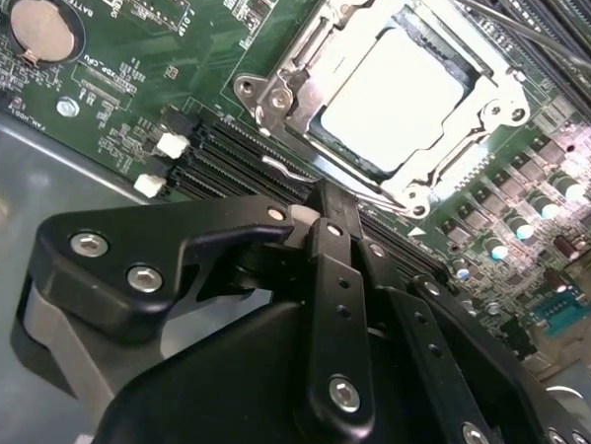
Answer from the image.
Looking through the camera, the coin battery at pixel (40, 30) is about 133 millimetres away.
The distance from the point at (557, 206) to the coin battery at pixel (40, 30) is 218 millimetres.
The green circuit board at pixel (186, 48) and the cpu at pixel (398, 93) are 80 millimetres apart.
